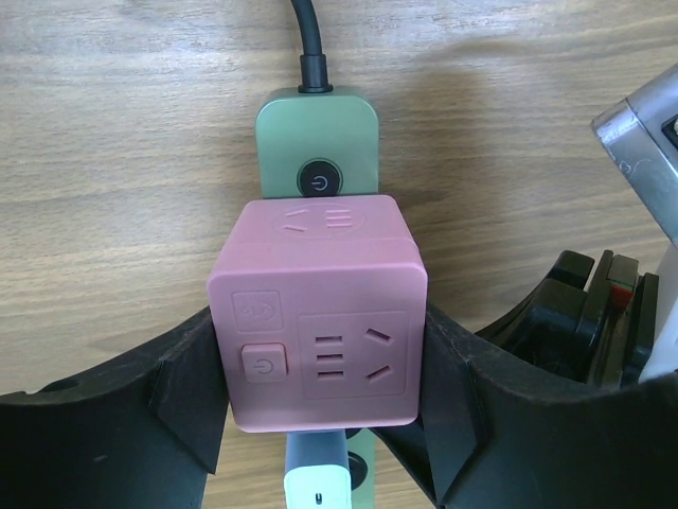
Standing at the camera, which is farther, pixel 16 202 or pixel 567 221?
pixel 567 221

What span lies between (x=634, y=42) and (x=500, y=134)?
0.219ft

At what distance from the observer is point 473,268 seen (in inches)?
8.71

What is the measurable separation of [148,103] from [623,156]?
165 millimetres

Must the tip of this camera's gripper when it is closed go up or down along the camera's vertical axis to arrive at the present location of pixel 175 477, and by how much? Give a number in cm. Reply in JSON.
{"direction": "down", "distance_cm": 3.2}

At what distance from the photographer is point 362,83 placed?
0.173 m

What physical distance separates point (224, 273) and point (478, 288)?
0.159 meters

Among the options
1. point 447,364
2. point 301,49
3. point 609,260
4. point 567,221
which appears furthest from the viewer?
point 567,221

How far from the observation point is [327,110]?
0.508 feet

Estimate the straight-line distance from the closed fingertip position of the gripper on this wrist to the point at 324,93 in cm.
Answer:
7.9

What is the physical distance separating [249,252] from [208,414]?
45mm

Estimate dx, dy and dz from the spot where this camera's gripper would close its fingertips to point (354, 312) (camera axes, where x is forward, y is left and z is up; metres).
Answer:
(-0.035, -0.009, 0.002)

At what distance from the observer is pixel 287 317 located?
115 mm

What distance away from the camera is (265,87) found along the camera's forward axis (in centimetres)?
17.0

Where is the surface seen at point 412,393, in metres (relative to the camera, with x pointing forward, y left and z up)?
(0.128, -0.022, -0.041)

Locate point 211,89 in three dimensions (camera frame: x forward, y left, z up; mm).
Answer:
(167, 53, 69)

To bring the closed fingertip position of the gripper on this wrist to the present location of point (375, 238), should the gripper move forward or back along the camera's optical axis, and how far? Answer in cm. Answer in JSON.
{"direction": "back", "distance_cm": 2.5}

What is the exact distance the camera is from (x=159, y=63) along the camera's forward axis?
0.528ft

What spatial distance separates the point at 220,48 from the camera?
0.161 metres

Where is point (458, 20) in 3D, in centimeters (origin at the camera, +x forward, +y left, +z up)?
(16.7, -4.7, 9.7)

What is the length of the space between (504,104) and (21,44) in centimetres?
19.5

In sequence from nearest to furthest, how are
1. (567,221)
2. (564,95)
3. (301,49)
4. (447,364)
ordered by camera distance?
(447,364)
(301,49)
(564,95)
(567,221)

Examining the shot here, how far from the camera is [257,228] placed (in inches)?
5.24

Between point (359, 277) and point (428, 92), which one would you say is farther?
point (428, 92)

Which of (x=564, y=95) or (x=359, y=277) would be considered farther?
(x=564, y=95)

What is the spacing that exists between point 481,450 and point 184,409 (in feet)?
0.214

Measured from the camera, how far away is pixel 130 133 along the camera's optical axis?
0.171 meters
